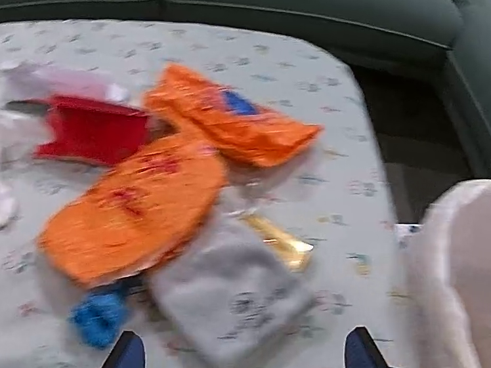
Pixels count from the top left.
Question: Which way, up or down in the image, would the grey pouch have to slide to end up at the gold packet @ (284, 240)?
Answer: Up.

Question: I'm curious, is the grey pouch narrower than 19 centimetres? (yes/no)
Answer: Yes.

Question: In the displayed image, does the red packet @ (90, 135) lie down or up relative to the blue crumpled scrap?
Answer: Up.

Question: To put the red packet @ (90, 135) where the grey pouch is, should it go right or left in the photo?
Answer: Right.

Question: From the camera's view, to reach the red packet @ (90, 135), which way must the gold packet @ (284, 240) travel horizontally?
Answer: Left.

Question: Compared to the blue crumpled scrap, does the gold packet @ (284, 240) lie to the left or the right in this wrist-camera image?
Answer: Right.

